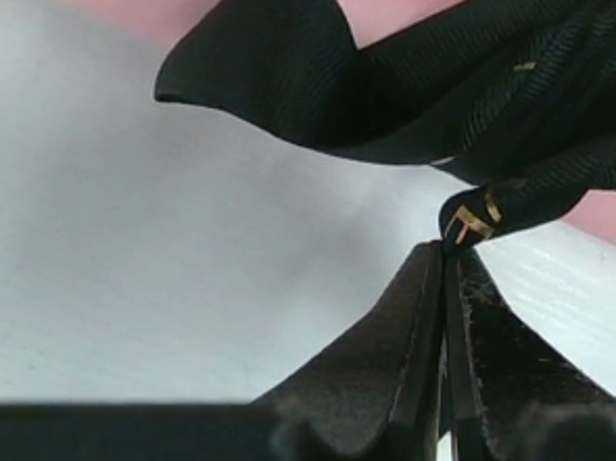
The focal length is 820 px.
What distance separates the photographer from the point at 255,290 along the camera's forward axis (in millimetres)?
202

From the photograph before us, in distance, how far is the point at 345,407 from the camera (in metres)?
0.078

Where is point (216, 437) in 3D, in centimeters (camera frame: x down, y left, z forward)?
(0.8, 0.3, 3.4)

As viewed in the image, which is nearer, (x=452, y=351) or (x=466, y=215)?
(x=452, y=351)

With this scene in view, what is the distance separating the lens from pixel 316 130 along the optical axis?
0.141 meters

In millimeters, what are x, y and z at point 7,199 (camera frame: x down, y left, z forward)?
(-7, 66, 196)

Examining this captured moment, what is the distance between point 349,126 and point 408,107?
0.011 metres

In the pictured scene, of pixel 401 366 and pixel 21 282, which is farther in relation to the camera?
pixel 21 282

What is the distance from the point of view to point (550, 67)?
0.127 metres

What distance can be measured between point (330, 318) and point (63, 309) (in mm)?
62

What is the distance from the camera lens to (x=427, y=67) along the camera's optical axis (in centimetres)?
13.7

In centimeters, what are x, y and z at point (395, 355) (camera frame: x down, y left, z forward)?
(1.4, -1.0, 9.2)

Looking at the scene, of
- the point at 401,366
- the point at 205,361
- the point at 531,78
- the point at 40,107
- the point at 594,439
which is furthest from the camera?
the point at 205,361

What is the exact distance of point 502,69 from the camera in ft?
0.422

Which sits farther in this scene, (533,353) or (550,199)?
(550,199)

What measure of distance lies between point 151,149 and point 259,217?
0.029 metres

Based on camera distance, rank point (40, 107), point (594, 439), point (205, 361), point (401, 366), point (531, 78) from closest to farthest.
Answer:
point (594, 439) → point (401, 366) → point (531, 78) → point (40, 107) → point (205, 361)

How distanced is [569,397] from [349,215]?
119 mm

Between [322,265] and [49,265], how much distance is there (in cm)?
6.2

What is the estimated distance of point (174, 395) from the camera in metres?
0.213

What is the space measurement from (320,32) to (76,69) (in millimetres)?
71

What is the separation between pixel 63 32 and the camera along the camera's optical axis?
0.182 m

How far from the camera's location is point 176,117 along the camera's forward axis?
0.187 m
